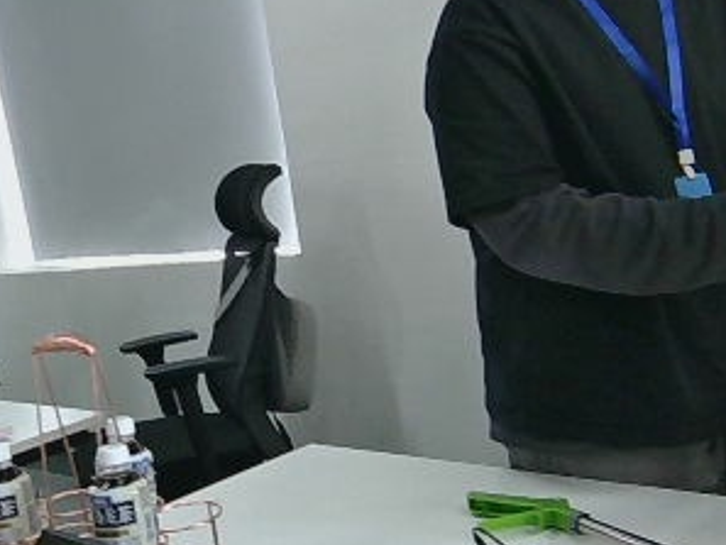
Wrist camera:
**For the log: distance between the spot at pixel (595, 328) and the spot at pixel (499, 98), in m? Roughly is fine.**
0.3

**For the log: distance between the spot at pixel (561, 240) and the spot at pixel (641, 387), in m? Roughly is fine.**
0.2

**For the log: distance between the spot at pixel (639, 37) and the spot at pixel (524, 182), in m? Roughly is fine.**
0.2

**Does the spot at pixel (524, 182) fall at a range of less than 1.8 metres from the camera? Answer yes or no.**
yes

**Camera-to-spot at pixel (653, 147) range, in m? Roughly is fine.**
1.3

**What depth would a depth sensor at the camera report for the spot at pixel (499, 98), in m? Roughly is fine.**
1.3

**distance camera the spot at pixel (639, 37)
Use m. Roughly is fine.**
1.3

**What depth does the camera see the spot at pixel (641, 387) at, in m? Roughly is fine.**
1.3

